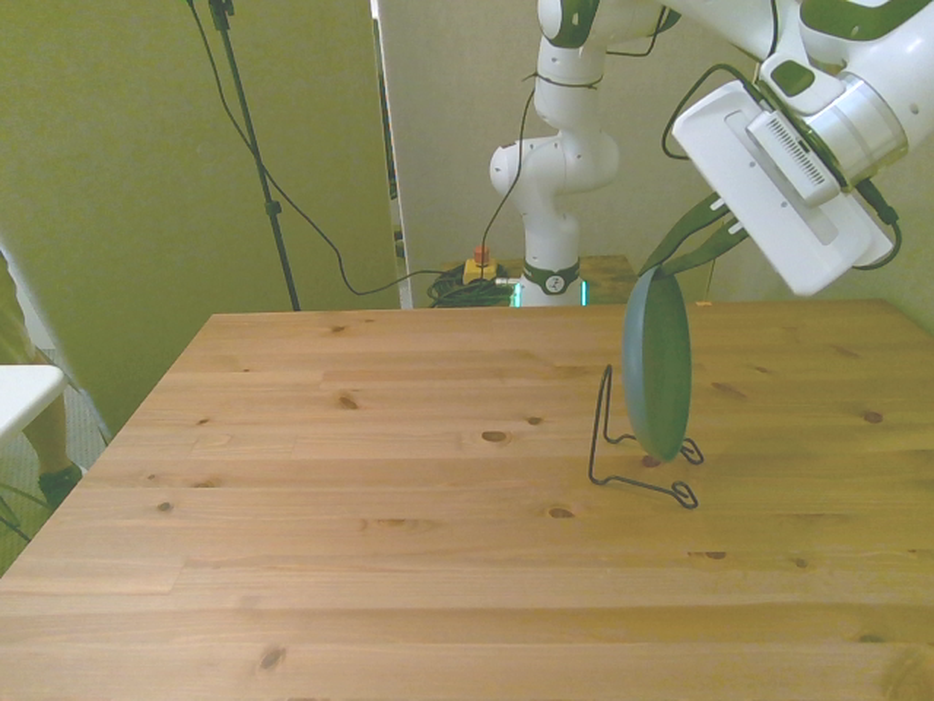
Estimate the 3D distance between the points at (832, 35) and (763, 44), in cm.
18.5
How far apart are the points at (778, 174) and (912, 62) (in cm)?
11.1
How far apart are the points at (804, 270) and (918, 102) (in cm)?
14.0
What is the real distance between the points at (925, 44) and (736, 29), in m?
0.266
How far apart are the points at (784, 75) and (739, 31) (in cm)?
22.4
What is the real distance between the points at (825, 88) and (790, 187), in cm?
7.7
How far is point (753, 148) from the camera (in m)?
0.500
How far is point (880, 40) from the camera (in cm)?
44.6
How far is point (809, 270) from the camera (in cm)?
48.4
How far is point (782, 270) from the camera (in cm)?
49.4
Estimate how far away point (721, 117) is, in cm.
50.8
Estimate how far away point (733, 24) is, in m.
0.643
